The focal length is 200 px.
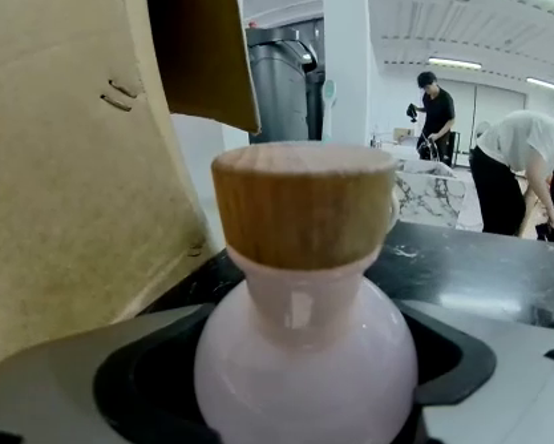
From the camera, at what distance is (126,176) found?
9.8cm

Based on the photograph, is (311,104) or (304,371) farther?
(311,104)

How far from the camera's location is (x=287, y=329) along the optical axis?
0.067 m

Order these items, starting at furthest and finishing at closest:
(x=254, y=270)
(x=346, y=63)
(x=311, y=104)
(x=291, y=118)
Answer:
1. (x=311, y=104)
2. (x=346, y=63)
3. (x=291, y=118)
4. (x=254, y=270)

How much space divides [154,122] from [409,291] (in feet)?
0.676

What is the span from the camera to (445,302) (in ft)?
0.373

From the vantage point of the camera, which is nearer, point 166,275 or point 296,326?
point 296,326

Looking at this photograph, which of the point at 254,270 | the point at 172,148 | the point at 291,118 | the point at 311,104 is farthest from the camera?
the point at 311,104

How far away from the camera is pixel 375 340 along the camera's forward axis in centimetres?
6.5

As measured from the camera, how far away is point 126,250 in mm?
114

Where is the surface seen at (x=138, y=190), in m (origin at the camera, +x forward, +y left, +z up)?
(0.108, 0.082, 0.017)

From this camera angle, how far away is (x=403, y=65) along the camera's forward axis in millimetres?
3754

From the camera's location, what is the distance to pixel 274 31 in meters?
0.535

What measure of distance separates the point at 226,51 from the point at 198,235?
15.9cm

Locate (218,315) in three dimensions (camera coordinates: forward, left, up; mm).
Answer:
(87, 27, -42)

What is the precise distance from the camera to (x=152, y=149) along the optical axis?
10.5 centimetres

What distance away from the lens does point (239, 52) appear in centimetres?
12.9

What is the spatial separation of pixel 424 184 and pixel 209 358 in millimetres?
835

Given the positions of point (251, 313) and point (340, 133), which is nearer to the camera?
point (251, 313)

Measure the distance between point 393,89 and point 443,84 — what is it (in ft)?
5.230

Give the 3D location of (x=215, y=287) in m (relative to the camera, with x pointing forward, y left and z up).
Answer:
(0.161, 0.050, -0.054)

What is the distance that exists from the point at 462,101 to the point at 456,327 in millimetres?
7143

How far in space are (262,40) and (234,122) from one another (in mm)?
610
